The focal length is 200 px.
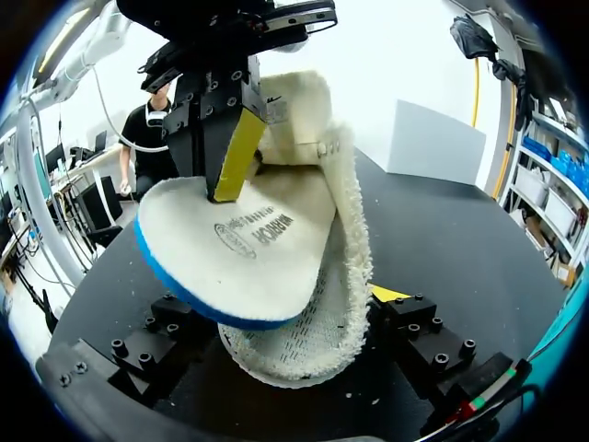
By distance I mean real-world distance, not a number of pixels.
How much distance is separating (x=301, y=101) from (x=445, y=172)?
0.37 metres

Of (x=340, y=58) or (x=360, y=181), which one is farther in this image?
(x=340, y=58)

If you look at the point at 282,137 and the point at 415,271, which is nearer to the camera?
the point at 415,271

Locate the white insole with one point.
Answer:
(249,249)

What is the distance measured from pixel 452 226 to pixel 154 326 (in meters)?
0.29

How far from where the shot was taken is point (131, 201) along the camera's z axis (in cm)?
180.0

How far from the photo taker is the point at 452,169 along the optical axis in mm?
315

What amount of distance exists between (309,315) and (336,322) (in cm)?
1.2

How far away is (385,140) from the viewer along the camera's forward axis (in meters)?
0.32

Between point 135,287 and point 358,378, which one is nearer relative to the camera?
point 358,378

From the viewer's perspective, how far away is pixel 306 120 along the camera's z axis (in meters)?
0.16

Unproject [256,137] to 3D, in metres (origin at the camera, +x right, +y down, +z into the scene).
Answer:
(-0.017, -0.036, 0.081)

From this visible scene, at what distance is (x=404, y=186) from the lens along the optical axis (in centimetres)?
28.0

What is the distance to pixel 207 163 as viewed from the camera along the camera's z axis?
0.07m

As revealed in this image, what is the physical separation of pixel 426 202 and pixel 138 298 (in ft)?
1.16

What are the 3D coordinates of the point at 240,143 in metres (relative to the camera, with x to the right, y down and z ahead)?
(-0.022, -0.031, 0.073)

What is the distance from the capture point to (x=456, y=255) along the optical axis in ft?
0.48

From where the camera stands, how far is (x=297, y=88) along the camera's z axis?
146 millimetres
